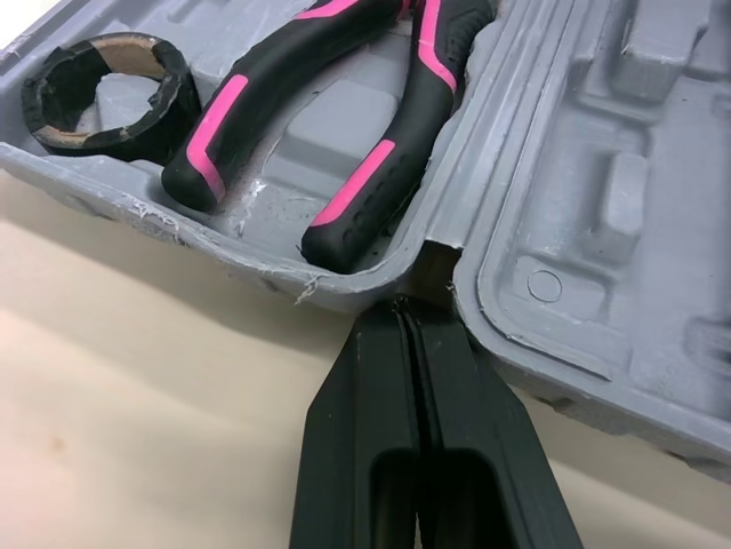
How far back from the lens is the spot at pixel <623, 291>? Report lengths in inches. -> 3.8 in
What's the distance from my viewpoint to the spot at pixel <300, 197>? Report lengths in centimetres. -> 10.9 cm
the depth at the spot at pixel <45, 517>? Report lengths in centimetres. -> 9.0 cm
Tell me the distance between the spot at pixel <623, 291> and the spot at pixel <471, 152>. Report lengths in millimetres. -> 45 mm
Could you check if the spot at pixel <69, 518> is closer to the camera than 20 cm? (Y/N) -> Y
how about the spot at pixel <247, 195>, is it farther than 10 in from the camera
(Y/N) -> N
